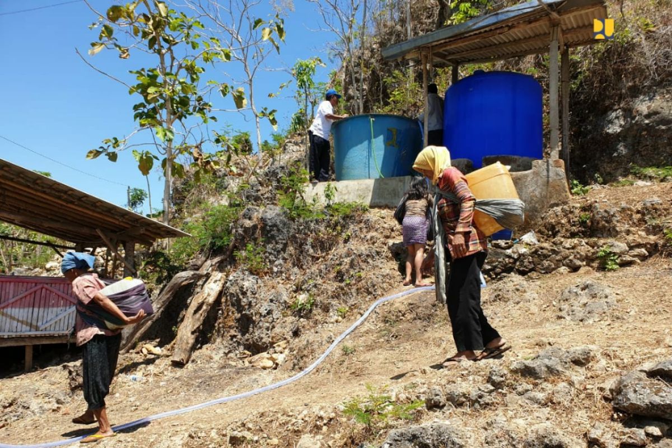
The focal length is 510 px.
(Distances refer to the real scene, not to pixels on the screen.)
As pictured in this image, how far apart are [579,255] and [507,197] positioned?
194 cm

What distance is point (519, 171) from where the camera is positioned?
671cm

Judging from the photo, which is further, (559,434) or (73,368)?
(73,368)

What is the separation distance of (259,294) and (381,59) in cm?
780

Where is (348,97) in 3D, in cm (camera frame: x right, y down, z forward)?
(31, -326, 1324)

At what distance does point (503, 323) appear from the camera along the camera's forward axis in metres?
5.02

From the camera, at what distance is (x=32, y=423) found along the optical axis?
20.0ft

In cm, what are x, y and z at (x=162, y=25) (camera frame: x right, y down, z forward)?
(-315, -361, 934)

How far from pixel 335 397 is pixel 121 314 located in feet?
6.36

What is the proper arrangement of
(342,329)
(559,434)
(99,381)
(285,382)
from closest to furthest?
(559,434) → (99,381) → (285,382) → (342,329)

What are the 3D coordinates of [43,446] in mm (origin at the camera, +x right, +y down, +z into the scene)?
(-2482, 1884, 4355)

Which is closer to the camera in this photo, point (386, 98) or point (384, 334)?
point (384, 334)

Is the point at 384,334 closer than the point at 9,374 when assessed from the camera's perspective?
Yes

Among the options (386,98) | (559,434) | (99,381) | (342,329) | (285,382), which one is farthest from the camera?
(386,98)

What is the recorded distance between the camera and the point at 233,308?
7.96 m

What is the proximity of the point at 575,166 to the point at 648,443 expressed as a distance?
21.1ft

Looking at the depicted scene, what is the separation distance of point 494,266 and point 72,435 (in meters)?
4.79

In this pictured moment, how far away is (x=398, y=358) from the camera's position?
16.7 ft

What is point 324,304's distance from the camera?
7.00m

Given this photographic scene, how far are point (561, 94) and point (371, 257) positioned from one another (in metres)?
3.85

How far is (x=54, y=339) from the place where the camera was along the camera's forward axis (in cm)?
802

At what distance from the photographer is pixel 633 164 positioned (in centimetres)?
756

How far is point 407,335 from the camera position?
220 inches
